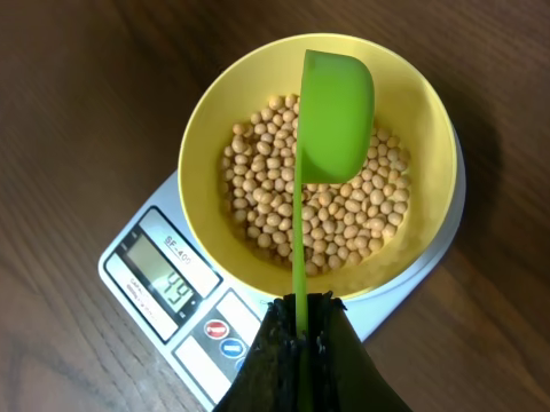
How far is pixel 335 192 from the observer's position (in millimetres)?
188

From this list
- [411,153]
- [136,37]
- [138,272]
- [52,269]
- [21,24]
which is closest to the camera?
[411,153]

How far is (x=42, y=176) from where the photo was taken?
0.29 m

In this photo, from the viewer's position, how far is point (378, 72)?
17.0 centimetres

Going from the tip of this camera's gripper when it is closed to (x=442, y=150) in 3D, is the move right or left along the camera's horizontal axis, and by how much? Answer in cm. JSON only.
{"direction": "right", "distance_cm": 6.6}

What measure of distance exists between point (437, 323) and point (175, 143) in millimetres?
210

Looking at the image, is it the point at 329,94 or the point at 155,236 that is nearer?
the point at 329,94

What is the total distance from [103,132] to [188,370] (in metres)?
0.18

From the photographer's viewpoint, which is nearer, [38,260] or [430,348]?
[430,348]

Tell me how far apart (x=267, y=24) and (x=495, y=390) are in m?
0.28

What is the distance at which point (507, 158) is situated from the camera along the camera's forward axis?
8.69 inches

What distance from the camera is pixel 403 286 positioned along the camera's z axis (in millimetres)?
198

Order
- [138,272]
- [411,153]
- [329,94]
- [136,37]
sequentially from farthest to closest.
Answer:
[136,37], [138,272], [411,153], [329,94]

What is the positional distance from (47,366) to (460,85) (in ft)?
1.10

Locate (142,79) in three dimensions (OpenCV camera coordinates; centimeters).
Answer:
(-10.1, -9.7, 28.8)

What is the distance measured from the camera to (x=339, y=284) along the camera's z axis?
161 mm

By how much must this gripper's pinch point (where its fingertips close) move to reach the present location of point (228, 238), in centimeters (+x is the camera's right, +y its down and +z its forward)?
(-2.6, -1.9, 8.5)

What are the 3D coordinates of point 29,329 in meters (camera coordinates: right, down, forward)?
(-0.173, 0.087, 0.270)

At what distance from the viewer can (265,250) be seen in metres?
0.19

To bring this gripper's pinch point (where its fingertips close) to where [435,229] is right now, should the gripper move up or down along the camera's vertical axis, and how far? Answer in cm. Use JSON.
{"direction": "up", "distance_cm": 2.5}

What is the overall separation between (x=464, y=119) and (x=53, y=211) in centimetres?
29.7

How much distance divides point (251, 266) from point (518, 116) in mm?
191

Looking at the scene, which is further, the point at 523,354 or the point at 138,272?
the point at 138,272

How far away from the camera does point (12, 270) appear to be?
0.924 ft

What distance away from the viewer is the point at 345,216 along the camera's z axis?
18.4 cm

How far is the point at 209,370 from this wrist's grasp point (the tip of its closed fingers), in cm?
14.6

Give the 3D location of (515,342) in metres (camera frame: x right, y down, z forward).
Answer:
(0.136, 0.077, 0.202)
